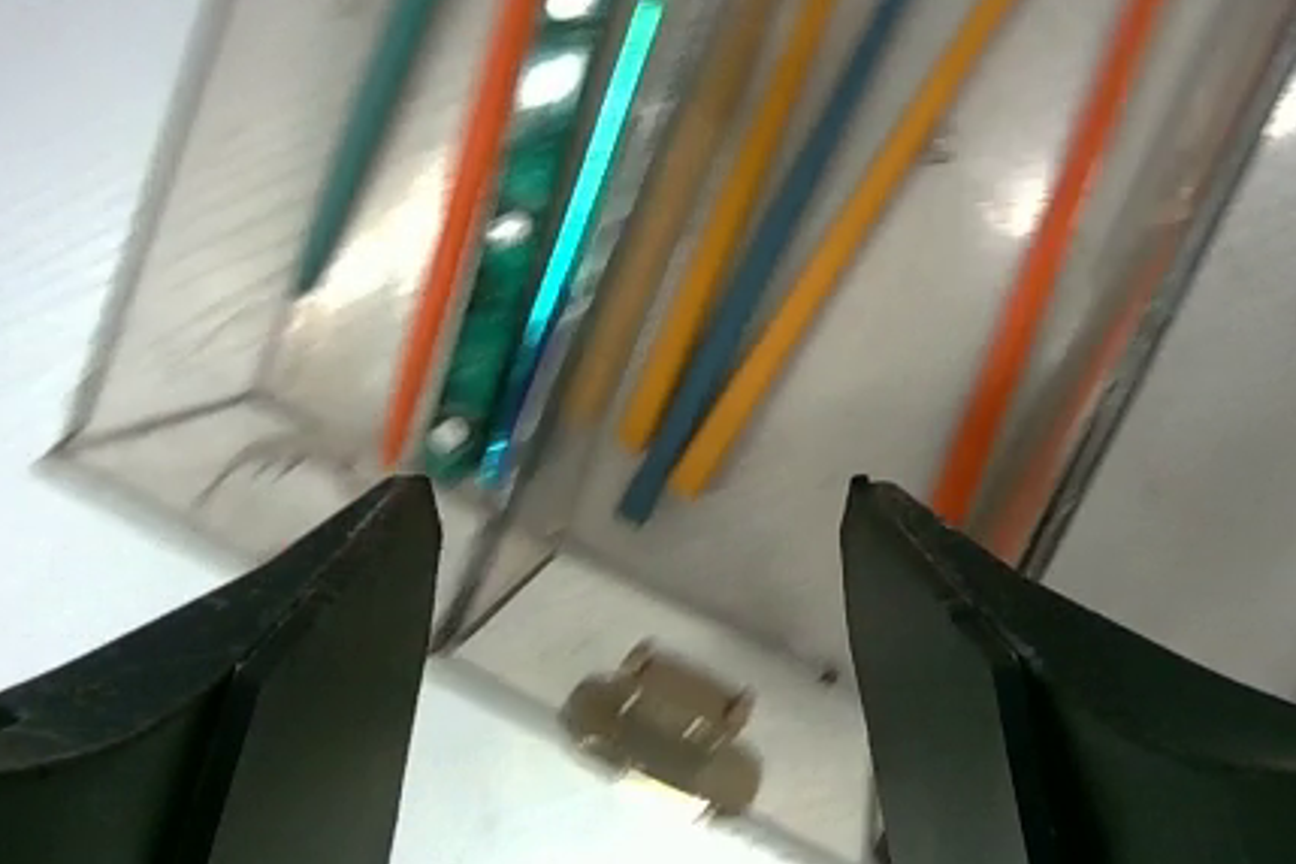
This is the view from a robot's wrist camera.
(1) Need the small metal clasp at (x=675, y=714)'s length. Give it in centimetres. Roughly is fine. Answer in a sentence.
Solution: A ruler laid along the small metal clasp at (x=675, y=714) would read about 4 centimetres.
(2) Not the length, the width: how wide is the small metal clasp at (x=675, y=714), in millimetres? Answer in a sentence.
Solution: The estimated width of the small metal clasp at (x=675, y=714) is 23 millimetres.
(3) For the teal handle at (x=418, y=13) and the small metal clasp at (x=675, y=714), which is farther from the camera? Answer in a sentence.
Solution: Looking at the teal handle at (x=418, y=13) and the small metal clasp at (x=675, y=714), the one further back is the teal handle.
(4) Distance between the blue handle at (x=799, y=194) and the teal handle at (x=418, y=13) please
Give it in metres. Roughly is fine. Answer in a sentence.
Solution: The direct distance between the blue handle at (x=799, y=194) and the teal handle at (x=418, y=13) works out to 0.09 metres.
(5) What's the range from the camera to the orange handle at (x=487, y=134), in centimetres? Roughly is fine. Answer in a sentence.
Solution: The camera is separated from the orange handle at (x=487, y=134) by 24 centimetres.
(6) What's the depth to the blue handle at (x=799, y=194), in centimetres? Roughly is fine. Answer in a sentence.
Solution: The camera sees the blue handle at (x=799, y=194) at a depth of 23 centimetres.
